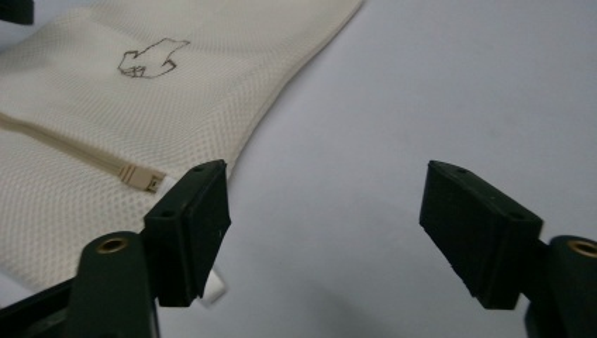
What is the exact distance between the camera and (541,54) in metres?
0.252

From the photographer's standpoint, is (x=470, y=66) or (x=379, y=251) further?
(x=470, y=66)

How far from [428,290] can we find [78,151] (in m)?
0.232

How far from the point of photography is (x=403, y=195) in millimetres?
175

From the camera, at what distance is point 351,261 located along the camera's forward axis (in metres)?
0.153

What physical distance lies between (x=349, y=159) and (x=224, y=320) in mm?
114

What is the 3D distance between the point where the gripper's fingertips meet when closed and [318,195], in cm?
6.7

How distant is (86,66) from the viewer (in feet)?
0.917

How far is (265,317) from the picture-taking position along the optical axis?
0.139 m

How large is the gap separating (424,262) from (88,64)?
32.4 cm

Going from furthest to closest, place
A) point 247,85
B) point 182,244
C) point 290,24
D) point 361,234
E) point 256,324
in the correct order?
point 290,24 → point 247,85 → point 361,234 → point 256,324 → point 182,244

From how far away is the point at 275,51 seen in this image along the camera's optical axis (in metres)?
0.276

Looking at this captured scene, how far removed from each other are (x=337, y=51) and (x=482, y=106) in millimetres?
126

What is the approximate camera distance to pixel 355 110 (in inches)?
8.79

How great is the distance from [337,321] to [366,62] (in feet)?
0.673

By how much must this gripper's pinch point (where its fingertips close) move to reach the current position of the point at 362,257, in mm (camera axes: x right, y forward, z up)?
(24, 41, -38)

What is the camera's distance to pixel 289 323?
0.449 feet

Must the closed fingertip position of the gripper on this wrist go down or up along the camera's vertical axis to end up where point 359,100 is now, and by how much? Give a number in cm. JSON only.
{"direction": "up", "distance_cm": 5.8}

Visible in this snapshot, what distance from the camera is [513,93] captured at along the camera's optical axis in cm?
22.4

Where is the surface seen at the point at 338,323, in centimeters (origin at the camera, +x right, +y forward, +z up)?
(1.8, 13.5, -6.9)

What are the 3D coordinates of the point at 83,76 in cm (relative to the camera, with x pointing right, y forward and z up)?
(-19.0, 26.9, 8.2)

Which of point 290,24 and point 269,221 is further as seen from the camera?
point 290,24

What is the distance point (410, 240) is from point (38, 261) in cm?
19.6

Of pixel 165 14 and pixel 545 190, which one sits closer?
pixel 545 190

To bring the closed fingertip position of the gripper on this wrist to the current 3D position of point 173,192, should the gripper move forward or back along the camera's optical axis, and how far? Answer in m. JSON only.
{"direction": "back", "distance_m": 0.032}

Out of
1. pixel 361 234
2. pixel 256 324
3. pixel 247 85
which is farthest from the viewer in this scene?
pixel 247 85

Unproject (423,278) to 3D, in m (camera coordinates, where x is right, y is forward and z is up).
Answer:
(0.060, 0.145, -0.052)
